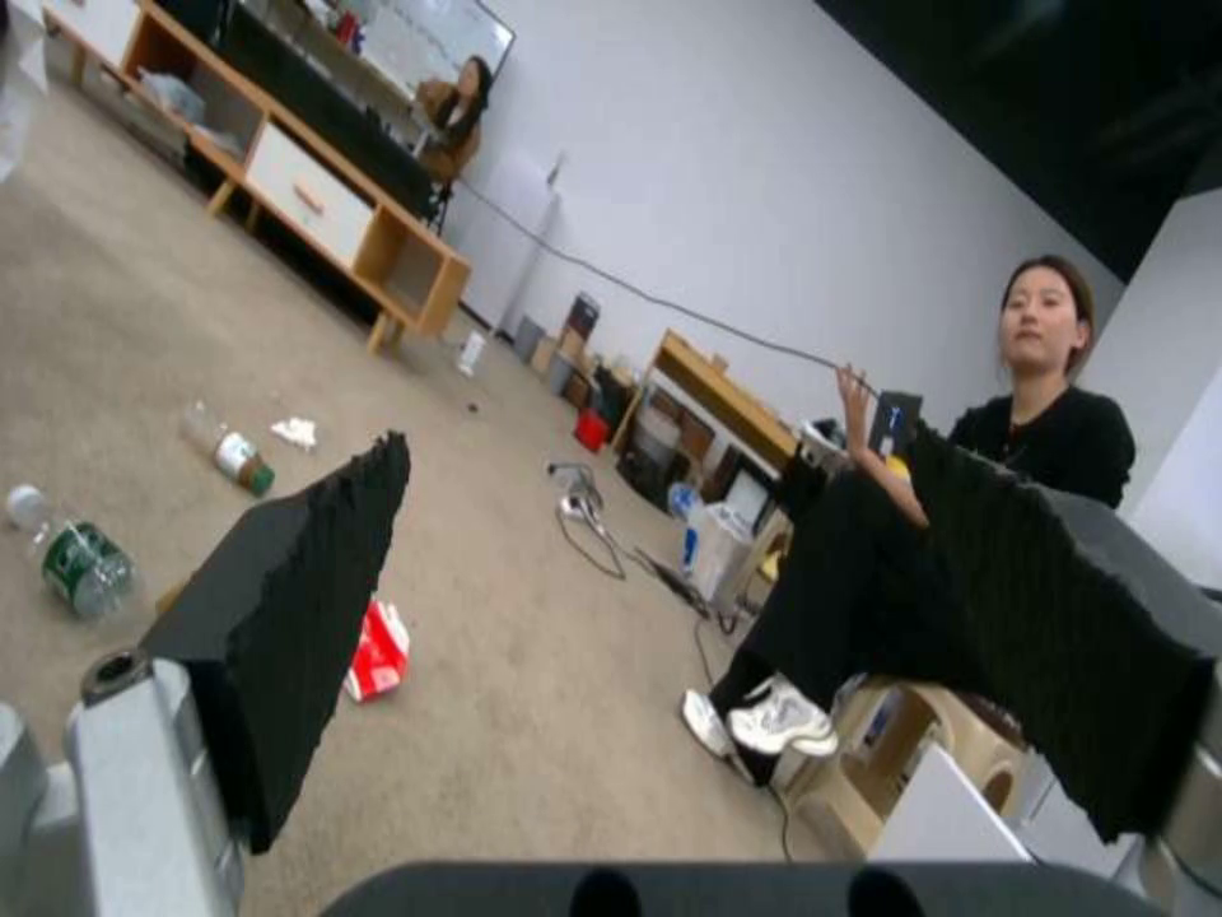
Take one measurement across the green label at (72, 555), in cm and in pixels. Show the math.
Actual size ≈ 4.7 cm
Endpoints: (56, 539), (88, 571)
Size in pixels = sqrt((88 - 56)^2 + (571 - 539)^2) = 45 px
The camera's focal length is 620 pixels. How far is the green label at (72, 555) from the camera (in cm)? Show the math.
Depth = focal length * actual size / size in pixels = 620 * 4.7 / 45 = 64.8 cm
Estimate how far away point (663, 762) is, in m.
1.307
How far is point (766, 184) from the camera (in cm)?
505.2
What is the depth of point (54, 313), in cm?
108.4
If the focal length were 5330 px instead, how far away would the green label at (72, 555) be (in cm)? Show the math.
Depth = focal length * actual size / size in pixels = 5330 * 4.7 / 45 = 556.7 cm
